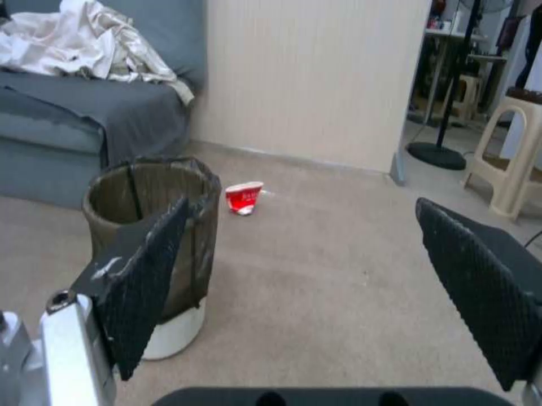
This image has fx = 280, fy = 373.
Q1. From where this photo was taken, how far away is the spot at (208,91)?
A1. Approximately 1.50 meters

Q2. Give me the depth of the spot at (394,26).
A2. Approximately 1.35 meters

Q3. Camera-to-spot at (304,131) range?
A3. Approximately 1.53 meters

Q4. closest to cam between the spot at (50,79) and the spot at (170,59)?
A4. The spot at (50,79)

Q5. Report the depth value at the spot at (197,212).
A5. Approximately 0.49 meters

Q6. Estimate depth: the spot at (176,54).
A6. Approximately 1.30 meters

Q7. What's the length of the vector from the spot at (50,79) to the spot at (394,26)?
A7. Approximately 1.47 meters

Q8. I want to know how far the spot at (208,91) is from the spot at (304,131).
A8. Approximately 0.55 meters

